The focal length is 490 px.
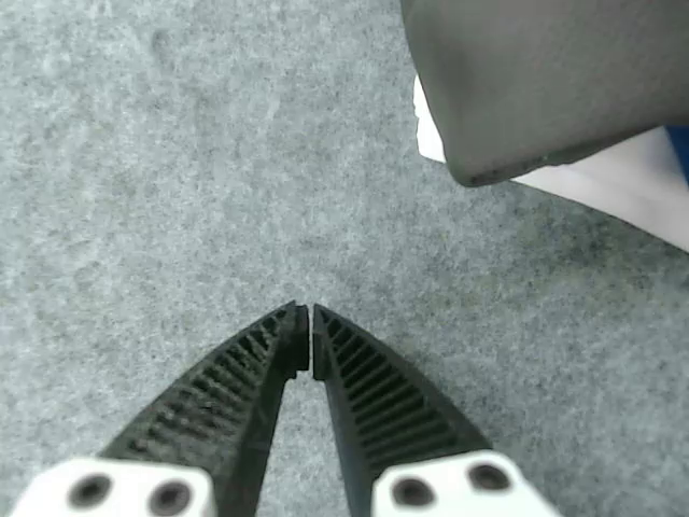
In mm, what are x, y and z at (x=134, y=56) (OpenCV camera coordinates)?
(-61, -59, 148)

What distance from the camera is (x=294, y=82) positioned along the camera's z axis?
139 mm

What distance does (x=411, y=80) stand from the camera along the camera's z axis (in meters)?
0.134

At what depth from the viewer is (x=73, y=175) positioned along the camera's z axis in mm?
147

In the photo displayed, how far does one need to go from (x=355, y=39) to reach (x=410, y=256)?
0.063m

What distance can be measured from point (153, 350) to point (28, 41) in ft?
0.346

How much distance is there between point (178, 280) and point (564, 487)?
115mm

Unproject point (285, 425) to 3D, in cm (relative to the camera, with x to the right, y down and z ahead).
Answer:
(-1.4, 4.7, 13.3)

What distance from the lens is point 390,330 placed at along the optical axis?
0.131 m

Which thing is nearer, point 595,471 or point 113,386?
point 595,471

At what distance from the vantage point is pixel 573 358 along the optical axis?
124 millimetres

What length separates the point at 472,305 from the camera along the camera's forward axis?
0.128 m

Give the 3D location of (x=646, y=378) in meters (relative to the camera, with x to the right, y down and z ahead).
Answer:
(0.076, 0.031, 0.121)

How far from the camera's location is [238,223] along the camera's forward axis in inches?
5.47

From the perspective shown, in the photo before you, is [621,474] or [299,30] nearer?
[621,474]

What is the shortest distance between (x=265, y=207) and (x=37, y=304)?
2.96 inches

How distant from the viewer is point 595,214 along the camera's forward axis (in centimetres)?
12.6

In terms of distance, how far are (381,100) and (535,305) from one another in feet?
0.224

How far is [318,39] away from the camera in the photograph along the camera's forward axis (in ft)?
0.457

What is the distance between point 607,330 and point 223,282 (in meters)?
0.102

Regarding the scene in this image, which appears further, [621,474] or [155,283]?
[155,283]
